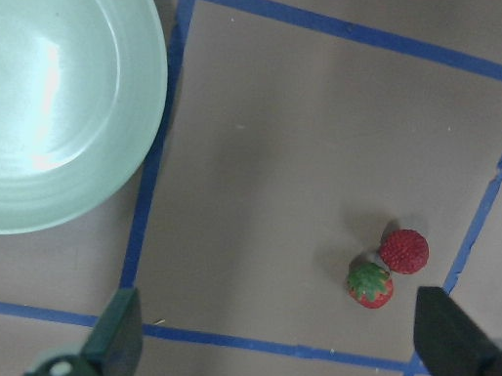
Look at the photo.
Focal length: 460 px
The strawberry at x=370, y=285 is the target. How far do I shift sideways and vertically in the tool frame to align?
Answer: right by 2.8 inches, down by 2.2 inches
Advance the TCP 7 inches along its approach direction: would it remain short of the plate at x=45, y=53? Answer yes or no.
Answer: no
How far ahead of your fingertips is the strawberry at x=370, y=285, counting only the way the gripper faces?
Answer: around 5.7 inches
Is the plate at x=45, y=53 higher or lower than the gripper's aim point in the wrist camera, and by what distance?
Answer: up by 3.7 inches
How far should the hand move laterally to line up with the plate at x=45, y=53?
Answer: left by 5.0 inches
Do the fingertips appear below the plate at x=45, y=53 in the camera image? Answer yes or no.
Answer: yes
